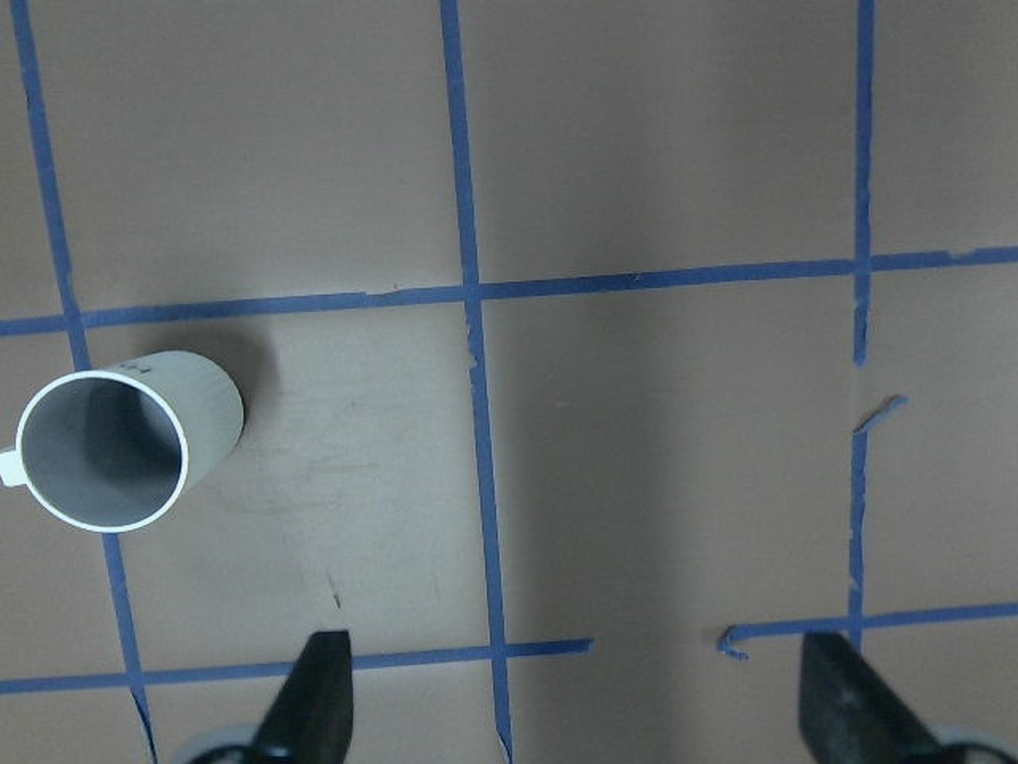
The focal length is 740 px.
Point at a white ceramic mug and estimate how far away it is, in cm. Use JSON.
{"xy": [118, 438], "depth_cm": 43.2}
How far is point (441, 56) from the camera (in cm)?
41.8
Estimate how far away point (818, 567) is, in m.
0.49
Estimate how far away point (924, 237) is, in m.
0.45
